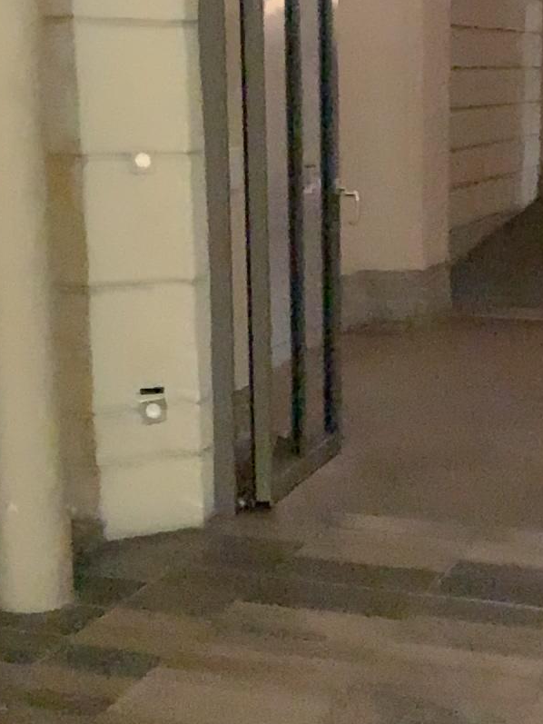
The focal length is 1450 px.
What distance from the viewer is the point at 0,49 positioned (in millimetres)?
3821

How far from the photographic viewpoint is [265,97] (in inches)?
188

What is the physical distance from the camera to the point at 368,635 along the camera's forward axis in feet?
12.7

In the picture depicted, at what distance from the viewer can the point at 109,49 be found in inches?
175

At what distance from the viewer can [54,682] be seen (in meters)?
3.62

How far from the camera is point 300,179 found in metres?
4.97

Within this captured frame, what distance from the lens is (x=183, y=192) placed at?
14.9ft

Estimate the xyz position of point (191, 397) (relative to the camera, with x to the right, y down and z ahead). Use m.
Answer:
(-0.25, 0.11, 4.62)

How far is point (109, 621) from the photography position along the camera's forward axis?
4016 millimetres

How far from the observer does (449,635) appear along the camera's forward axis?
151 inches
